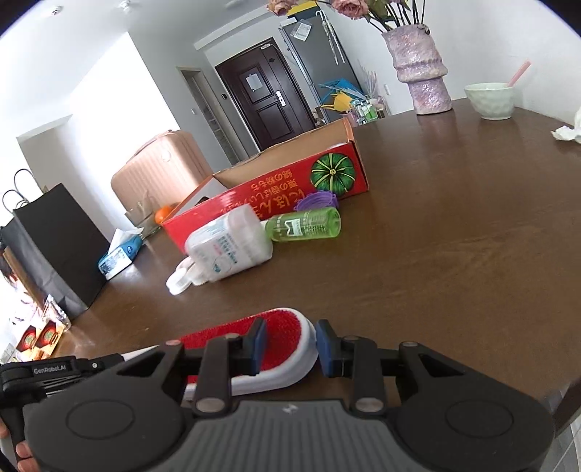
Q: Tell me the distance from the camera to the surface at <80, 180>. Measure in cm.
A: approx. 286.5 cm
Q: What is the distance between the camera and the surface at <175, 395>? Measure in cm.
A: approx. 7.2 cm
Q: I'd like to know the distance between the surface at <331, 141> and the surface at <214, 371>. Measure in cm.
A: approx. 50.9 cm
Q: When you look at this photo, can you tell me which of the two, the surface at <331, 141> or the surface at <214, 371>, is positioned farther away from the camera that took it?
A: the surface at <331, 141>
Q: Where along the depth axis is the surface at <139, 297>, counting from the camera? Measure in cm.
A: approx. 39.9 cm
Q: How far apart are the surface at <175, 395> and the surface at <239, 64> in real space, point to point? Measure in cm.
A: approx. 517.6 cm
Q: How far does the camera sit from the surface at <239, 64>? Measure in cm.
A: approx. 374.8 cm
Q: What is the direct line distance between the surface at <80, 180> and the surface at <252, 97>? Measure in cm.
A: approx. 318.3 cm
